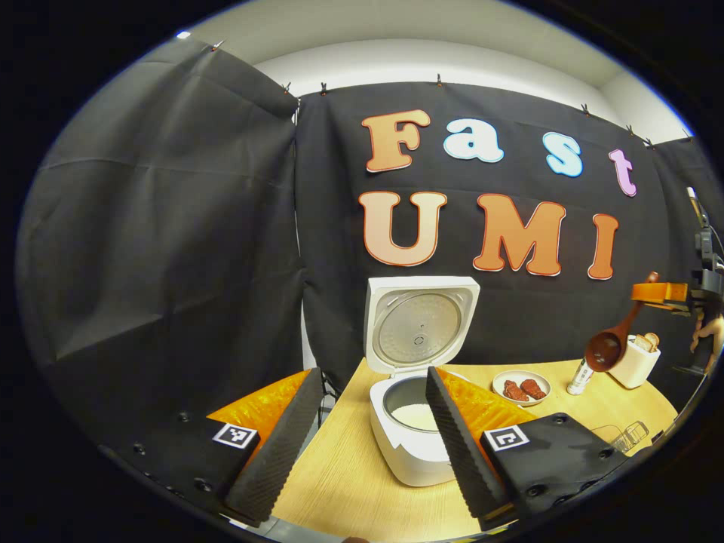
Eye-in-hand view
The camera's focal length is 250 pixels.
(1) Say which is more distant from the camera: the spot at pixel (240, 184) or the spot at pixel (424, 317).
(A) the spot at pixel (240, 184) (B) the spot at pixel (424, 317)
Solution: A
(2) Say which is more distant from the camera: the spot at pixel (501, 226) or the spot at pixel (357, 234).
(A) the spot at pixel (501, 226) (B) the spot at pixel (357, 234)
Solution: B
(3) Say which is more distant from the camera: the spot at pixel (516, 141) or the spot at pixel (543, 375).
(A) the spot at pixel (516, 141) (B) the spot at pixel (543, 375)
Solution: A
(4) Find the distance between the spot at pixel (360, 368) and the camera.
(A) 1.914 meters (B) 0.753 meters (C) 1.201 meters
Solution: B
(5) Distance from the spot at pixel (357, 234) to the spot at pixel (424, 317)?
(A) 1.183 meters (B) 0.550 meters
Solution: B
